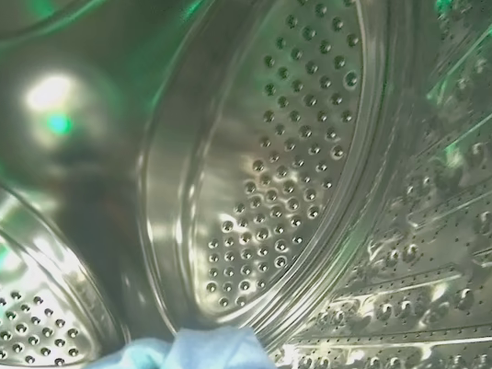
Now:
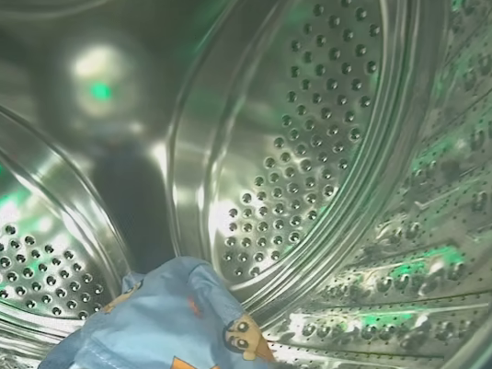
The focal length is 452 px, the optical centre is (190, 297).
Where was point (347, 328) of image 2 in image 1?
[346, 360]
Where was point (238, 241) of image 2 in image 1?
[221, 271]
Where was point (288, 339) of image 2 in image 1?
out of view
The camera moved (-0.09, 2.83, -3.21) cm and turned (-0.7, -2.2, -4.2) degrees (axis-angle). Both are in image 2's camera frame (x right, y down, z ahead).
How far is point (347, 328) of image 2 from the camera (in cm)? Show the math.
In image 1: (346, 360)
Lens distortion: small
Corrected for the turn = (346, 360) rotated by (0.7, 2.2, 4.2) degrees = (360, 367)
Parallax in y = 367 - 328 = 39 px
Pixels from centre = 367 - 297 = 70 px
Depth = (focal length * move down - pixels from centre * move ahead) / parallax = (452 * 2.83 - 70 * (-3.21)) / 39 = (1279.16 - (-224.7)) / 39 = 1503.86 / 39 = 38.6 cm
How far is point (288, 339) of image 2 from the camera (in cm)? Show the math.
In image 1: out of view, so can't triangulate
Depth by eye ~ 42.6 cm
